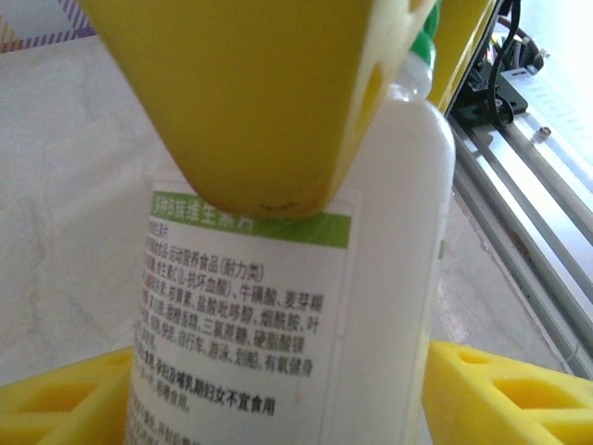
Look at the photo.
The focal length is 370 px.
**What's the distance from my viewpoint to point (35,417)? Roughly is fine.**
6 cm

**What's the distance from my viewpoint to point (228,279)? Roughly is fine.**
5 cm

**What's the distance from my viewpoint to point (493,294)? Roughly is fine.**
26 cm

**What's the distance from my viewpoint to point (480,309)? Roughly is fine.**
26 cm

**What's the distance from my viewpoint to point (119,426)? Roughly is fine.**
7 cm

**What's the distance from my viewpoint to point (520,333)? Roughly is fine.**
24 cm

